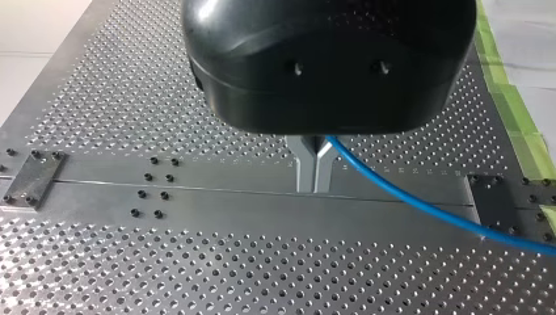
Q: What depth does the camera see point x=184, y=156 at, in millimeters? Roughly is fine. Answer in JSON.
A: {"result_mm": 585}
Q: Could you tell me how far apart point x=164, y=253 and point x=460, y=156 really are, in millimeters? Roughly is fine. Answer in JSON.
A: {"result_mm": 438}
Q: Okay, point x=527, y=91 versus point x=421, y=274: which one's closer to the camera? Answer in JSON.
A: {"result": "point x=421, y=274"}
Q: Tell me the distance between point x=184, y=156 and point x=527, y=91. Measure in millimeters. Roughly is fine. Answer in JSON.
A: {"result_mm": 590}
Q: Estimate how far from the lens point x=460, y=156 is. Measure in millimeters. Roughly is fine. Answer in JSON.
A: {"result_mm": 592}
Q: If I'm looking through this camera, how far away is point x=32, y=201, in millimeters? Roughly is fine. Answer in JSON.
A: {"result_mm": 525}
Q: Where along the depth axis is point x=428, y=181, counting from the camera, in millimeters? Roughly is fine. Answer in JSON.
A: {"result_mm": 561}
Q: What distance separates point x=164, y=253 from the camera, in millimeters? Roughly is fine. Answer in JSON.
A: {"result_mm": 484}
